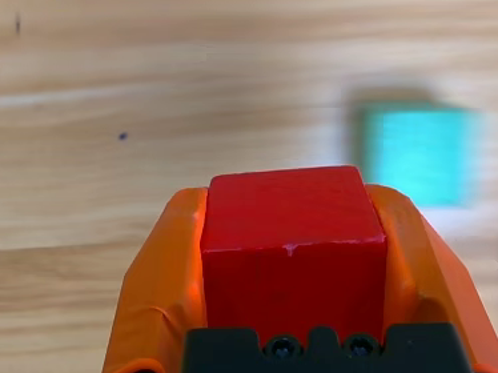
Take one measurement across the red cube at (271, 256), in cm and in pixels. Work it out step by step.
True size ≈ 4.0 cm
Endpoints: (203, 259), (388, 252)
Apparent size = √((388 − 203)² + (259 − 252)²) = 185 px
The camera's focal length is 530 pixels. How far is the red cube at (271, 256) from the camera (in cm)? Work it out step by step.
Distance = focal length × true size ÷ apparent size = 530 × 4.0 ÷ 185 = 11.5 cm
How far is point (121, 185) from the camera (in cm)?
26.1
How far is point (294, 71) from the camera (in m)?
0.246
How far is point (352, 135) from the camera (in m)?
0.252
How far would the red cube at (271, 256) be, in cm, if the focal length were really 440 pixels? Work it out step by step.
Distance = focal length × true size ÷ apparent size = 440 × 4.0 ÷ 185 = 9.5 cm
